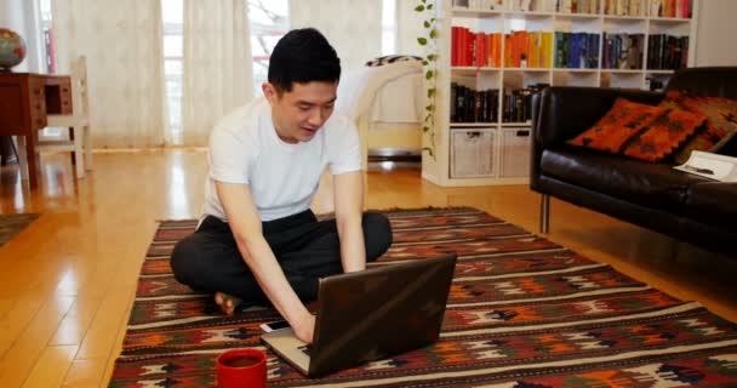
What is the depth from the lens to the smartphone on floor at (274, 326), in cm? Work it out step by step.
Edges: (260, 328), (288, 324)
True size parallel to the image plane ≈ 6.7 cm
Size in pixels = √((288 − 260)² + (328 − 324)²) = 28 px
Focal length ≈ 650 px
Distance = focal length × true size / size in pixels = 650 × 6.7 / 28 = 155.5 cm
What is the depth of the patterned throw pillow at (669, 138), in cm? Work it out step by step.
Edges: (622, 153), (705, 118)
True size parallel to the image plane ≈ 30.9 cm
Size in pixels = √((705 − 622)² + (153 − 118)²) = 90 px
Distance = focal length × true size / size in pixels = 650 × 30.9 / 90 = 223.2 cm
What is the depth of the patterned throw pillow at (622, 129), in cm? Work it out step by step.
Edges: (566, 142), (665, 109)
True size parallel to the image plane ≈ 38.4 cm
Size in pixels = √((665 − 566)² + (142 − 109)²) = 104 px
Distance = focal length × true size / size in pixels = 650 × 38.4 / 104 = 240.0 cm
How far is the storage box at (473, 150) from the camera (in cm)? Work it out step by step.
Edges: (472, 128), (472, 178)
True size parallel to the image plane ≈ 29.4 cm
Size in pixels = 178 − 128 = 50 px
Distance = focal length × true size / size in pixels = 650 × 29.4 / 50 = 382.2 cm
